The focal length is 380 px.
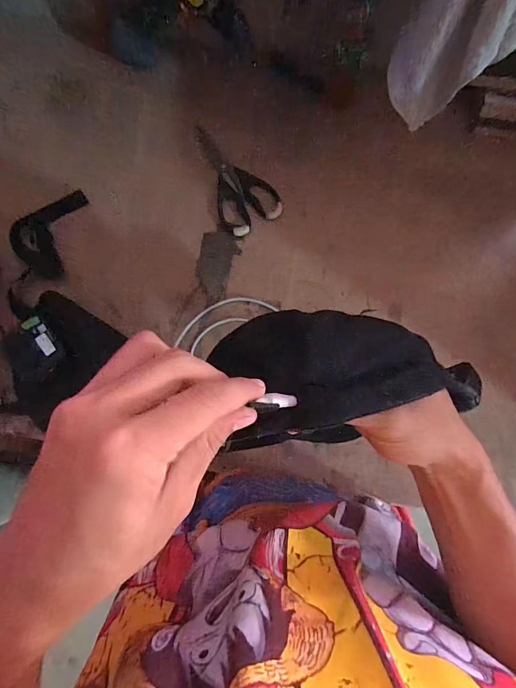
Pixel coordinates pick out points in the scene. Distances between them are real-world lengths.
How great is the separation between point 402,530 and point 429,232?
1.556 ft

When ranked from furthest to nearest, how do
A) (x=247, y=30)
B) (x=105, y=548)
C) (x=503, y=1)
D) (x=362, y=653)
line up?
(x=247, y=30) → (x=503, y=1) → (x=362, y=653) → (x=105, y=548)

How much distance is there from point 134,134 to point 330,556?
0.72m

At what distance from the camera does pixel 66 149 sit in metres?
0.66

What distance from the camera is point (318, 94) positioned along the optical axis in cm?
62.2

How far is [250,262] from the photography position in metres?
0.61

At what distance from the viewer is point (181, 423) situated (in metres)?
0.17

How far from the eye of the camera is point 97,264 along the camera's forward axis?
2.005ft

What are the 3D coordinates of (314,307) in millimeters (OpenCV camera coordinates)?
(89, -58, 600)

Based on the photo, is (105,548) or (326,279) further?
(326,279)

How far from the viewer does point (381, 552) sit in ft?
1.17

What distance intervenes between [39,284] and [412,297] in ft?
1.91

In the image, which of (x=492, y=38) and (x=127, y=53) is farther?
(x=127, y=53)

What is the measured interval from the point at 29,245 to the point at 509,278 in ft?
2.50

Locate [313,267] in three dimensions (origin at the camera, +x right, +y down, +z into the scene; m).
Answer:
(0.089, -0.123, 0.610)

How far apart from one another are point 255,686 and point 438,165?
2.356ft

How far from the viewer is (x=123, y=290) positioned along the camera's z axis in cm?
60.4

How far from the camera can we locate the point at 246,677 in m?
0.20

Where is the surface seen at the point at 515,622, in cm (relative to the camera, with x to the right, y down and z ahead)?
(17.6, 19.0, 26.0)

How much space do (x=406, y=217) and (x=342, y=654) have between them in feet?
1.99

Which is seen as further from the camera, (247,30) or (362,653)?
(247,30)

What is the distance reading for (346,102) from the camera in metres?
0.62

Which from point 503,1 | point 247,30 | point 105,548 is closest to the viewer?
point 105,548
